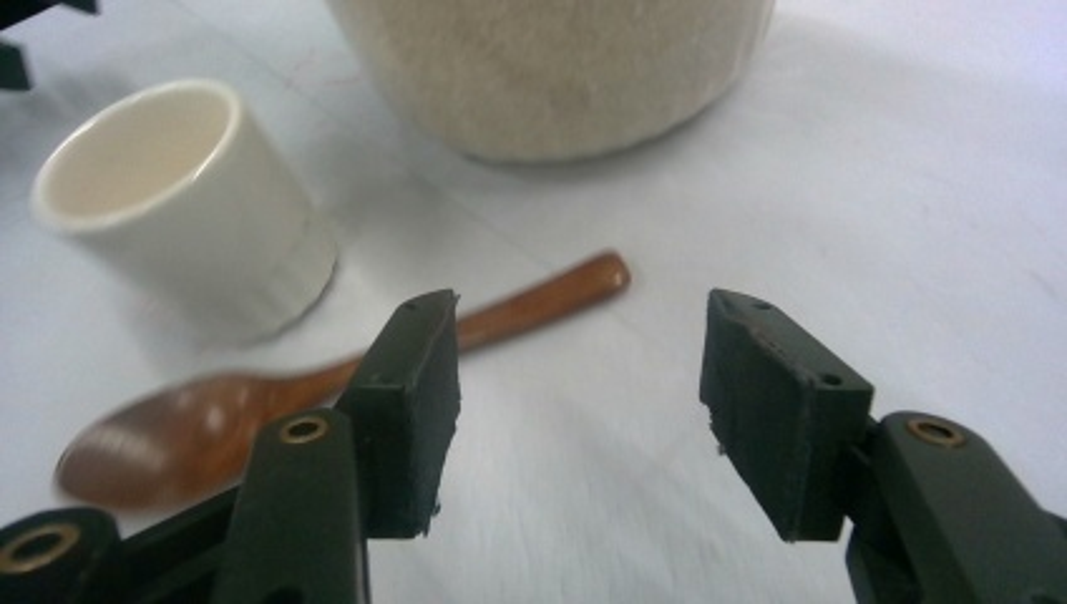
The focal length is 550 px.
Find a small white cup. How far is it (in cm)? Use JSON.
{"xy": [205, 177], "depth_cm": 14.7}
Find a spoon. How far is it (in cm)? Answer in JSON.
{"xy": [162, 454], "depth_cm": 16.8}
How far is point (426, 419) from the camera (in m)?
0.078
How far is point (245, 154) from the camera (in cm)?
15.8
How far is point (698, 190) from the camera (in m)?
0.200
